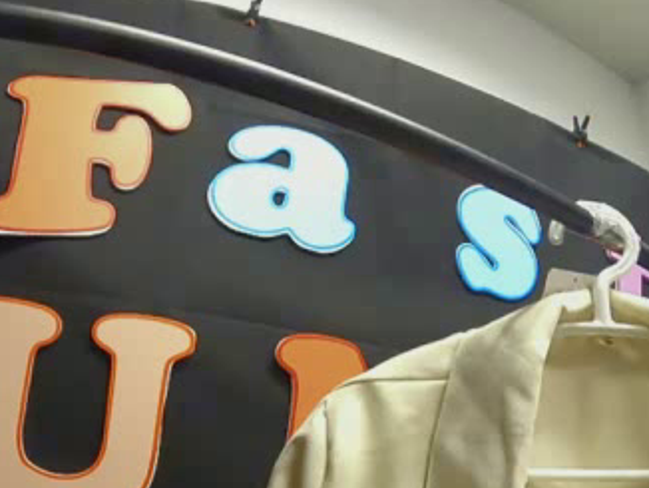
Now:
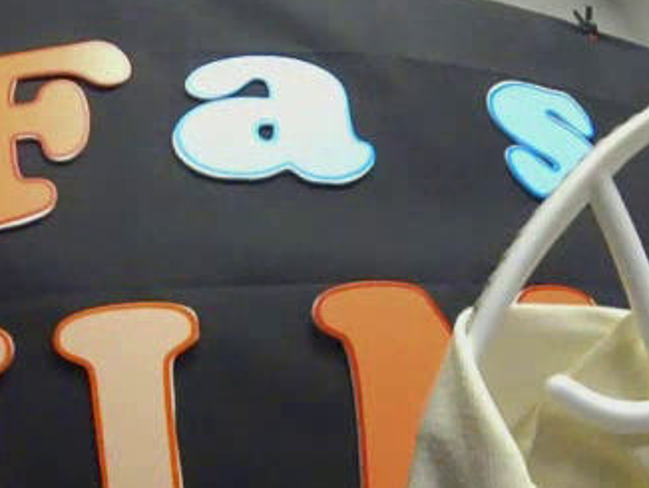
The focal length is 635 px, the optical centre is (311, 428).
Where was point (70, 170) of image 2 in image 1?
[128, 198]
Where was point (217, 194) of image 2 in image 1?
[231, 242]
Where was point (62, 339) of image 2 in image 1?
[98, 331]
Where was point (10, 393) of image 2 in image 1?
[51, 360]
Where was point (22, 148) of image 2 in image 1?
[96, 171]
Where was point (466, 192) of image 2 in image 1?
[416, 275]
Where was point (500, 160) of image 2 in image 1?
[452, 253]
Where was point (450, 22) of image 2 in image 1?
[456, 118]
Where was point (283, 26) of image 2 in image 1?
[319, 99]
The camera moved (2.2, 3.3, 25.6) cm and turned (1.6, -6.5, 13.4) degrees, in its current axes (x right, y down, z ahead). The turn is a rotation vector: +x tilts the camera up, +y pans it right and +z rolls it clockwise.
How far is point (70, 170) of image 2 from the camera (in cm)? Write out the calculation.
In image 1: (128, 198)
Lens distortion: too large to triangulate
Depth ≈ 60.6 cm
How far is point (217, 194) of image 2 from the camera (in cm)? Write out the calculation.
In image 1: (231, 242)
Lens distortion: too large to triangulate
Depth ≈ 64.1 cm
